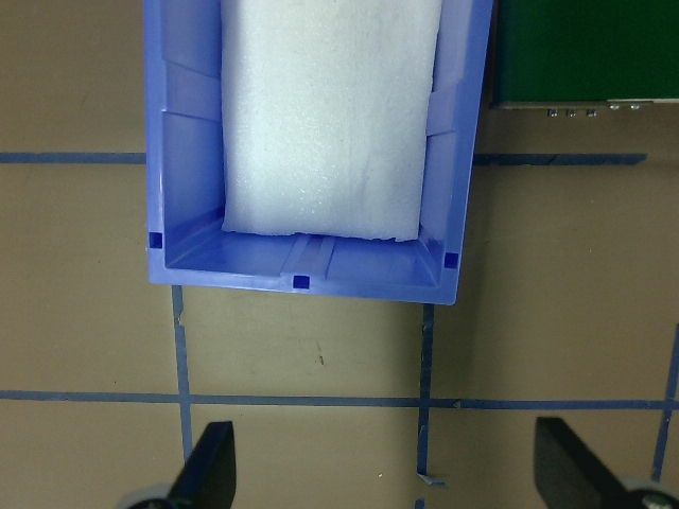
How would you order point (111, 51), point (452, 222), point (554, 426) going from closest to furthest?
point (554, 426)
point (452, 222)
point (111, 51)

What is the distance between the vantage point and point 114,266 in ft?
1.51

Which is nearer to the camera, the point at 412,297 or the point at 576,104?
the point at 412,297

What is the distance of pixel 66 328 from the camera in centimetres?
47.6

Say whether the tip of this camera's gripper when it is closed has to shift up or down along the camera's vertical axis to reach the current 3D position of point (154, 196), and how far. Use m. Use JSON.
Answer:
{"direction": "up", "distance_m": 0.095}

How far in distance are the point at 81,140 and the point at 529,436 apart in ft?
1.67

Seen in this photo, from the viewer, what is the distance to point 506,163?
0.43 m

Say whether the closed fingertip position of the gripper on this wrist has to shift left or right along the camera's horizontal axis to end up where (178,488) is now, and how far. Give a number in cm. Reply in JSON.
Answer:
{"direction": "left", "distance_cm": 5.0}

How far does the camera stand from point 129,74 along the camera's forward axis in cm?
42.0

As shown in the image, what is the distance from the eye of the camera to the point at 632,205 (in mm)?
438

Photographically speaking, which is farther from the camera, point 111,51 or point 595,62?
point 111,51

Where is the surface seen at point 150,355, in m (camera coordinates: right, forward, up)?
(-0.188, 0.481, -0.097)

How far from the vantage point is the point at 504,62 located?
350 mm

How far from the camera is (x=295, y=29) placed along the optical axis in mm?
374

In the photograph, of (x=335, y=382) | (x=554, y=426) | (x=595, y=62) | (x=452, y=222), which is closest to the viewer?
(x=554, y=426)

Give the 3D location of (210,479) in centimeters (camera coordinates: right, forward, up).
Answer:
(-3.2, 12.1, -5.5)

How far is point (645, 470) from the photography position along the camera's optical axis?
0.50 meters

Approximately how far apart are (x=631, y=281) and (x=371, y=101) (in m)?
0.29

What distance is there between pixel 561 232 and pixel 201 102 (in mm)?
326

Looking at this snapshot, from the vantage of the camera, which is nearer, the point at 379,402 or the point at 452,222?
the point at 452,222

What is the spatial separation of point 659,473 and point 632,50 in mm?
417

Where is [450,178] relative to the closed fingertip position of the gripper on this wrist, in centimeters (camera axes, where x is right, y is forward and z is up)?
(5.5, 14.9, 10.6)

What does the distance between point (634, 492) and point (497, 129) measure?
364mm

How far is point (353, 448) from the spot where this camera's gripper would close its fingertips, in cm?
36.6

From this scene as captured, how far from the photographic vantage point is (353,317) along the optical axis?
18.39 inches

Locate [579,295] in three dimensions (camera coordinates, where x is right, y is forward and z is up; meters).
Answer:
(0.221, 0.458, -0.036)

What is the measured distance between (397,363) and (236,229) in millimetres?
201
